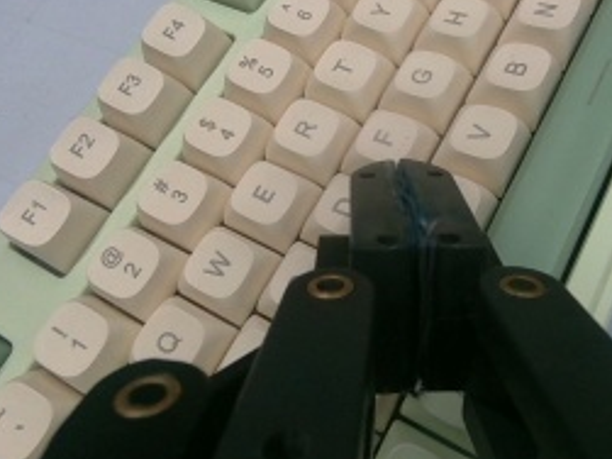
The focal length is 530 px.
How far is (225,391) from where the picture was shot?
0.069 meters

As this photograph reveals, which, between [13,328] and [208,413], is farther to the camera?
[13,328]

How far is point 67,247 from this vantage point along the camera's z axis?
0.130m

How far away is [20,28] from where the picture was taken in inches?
9.02

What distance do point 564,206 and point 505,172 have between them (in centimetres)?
1.4

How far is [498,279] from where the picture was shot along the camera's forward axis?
3.00 inches

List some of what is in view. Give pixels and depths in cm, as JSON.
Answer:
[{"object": "keyboard", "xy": [218, 133], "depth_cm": 12.9}]

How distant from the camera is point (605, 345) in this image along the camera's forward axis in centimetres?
6.1

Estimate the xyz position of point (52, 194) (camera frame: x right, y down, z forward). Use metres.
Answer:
(-0.058, -0.008, 0.131)

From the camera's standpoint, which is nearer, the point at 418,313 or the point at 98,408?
the point at 98,408

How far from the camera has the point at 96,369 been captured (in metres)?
0.115

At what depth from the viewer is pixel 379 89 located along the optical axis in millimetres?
129

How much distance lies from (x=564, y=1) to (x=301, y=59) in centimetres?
6.5

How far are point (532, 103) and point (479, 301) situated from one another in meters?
0.061

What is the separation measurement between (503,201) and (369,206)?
0.036 metres

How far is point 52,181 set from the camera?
14.0 cm

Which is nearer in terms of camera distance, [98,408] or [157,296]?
[98,408]

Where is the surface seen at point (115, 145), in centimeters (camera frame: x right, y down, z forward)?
(-4.5, -2.0, 13.3)
